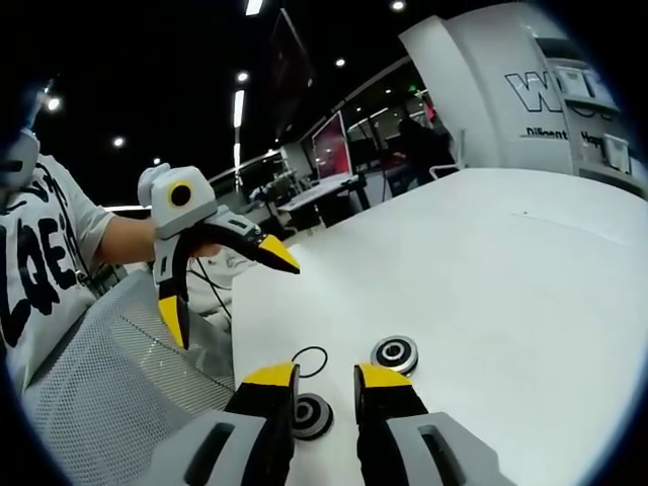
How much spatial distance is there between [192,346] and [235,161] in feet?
16.895

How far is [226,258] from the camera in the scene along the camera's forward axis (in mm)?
961

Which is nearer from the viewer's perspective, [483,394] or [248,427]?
[248,427]

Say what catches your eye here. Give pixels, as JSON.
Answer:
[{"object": "thin black rubber ring", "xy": [311, 360]}]

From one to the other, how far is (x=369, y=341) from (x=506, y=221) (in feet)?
1.188

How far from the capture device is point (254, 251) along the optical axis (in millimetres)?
205

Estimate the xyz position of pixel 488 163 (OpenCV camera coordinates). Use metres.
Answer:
(1.593, -0.938, 1.495)

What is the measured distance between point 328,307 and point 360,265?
0.361ft

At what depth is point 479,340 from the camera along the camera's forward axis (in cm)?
15.1

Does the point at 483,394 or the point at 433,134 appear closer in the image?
the point at 483,394

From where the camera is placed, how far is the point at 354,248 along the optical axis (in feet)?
1.475

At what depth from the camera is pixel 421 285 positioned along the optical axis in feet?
0.859

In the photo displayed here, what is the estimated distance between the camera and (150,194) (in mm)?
165

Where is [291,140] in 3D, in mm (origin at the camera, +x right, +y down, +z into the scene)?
(-864, -2943, 4678)

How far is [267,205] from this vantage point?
11.567 feet

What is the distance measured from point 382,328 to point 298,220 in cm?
310.0

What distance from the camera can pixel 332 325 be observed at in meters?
0.257

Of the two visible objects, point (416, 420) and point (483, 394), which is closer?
point (416, 420)
